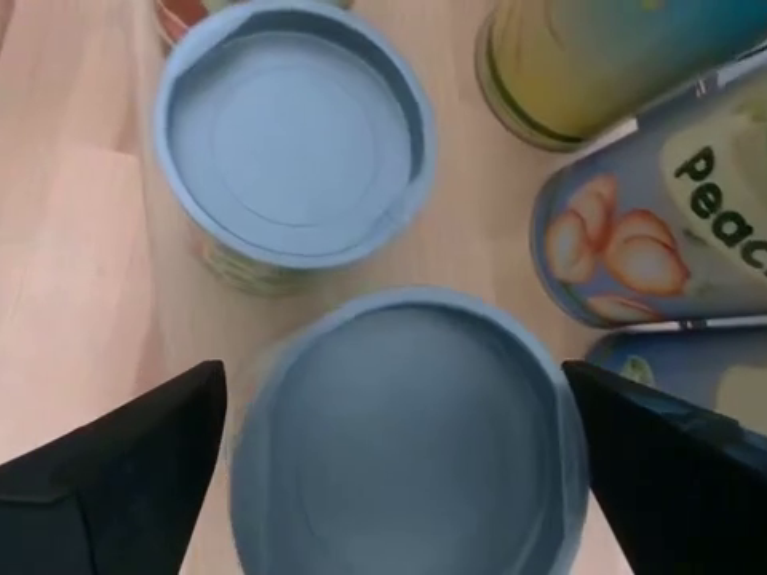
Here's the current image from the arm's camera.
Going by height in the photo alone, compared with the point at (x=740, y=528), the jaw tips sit higher.
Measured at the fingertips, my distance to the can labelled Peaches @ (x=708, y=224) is 9 centimetres.
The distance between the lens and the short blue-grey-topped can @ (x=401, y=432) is 10 centimetres.
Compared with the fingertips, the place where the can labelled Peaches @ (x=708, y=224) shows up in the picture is higher.
